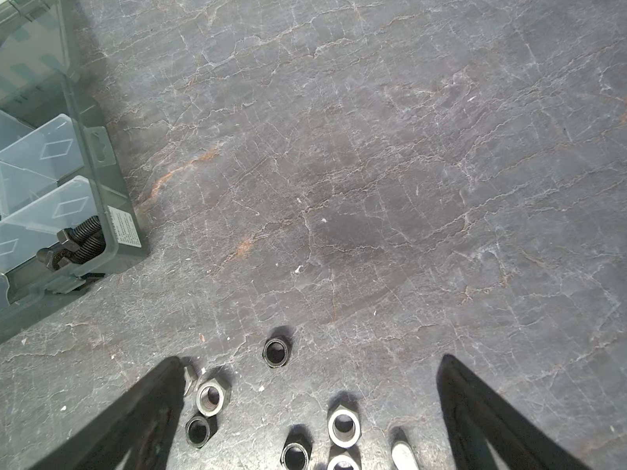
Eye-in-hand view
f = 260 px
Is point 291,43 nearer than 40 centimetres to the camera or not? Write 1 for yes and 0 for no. 1
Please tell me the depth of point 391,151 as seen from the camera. Approximately 24.4 centimetres.
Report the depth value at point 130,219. Approximately 24.6 centimetres.
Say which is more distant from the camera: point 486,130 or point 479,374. Point 486,130.
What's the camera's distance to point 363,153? Approximately 24.7 centimetres.
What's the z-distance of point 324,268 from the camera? Approximately 23.1 centimetres.
